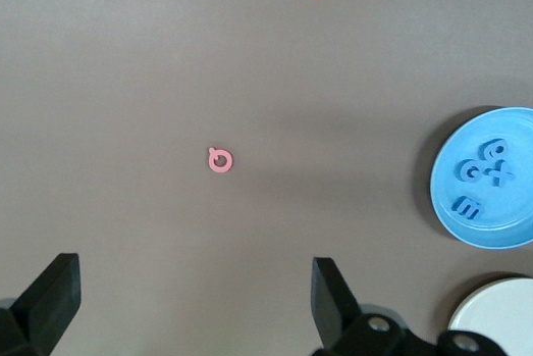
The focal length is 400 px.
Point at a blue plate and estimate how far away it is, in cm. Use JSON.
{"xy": [488, 167], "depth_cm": 53.5}
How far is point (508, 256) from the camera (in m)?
0.569
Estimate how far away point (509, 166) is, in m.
0.534
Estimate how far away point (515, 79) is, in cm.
51.9
